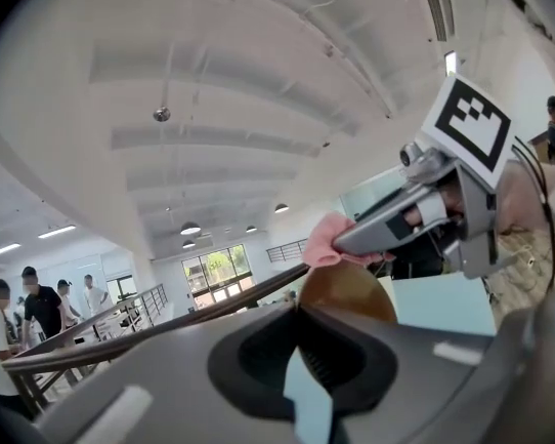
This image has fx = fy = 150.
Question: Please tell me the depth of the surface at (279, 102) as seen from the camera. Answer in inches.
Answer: 98.4

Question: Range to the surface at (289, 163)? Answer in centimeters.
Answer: 582.8

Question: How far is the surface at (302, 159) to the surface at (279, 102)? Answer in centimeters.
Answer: 339.3

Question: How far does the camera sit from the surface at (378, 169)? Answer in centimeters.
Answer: 409.0

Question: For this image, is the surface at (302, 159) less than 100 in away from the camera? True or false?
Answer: false

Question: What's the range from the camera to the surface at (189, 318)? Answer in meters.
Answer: 0.614

